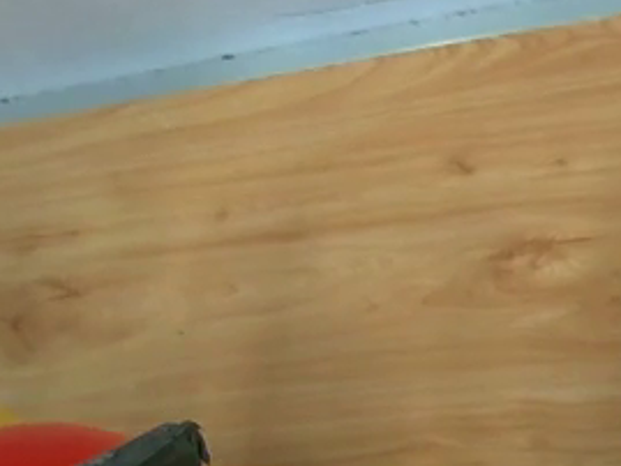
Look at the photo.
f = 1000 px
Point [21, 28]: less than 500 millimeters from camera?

No.

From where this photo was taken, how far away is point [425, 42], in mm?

612

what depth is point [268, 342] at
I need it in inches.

21.9

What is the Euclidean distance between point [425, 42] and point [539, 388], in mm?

240

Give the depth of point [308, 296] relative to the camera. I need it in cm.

55.9

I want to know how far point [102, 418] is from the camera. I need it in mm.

581

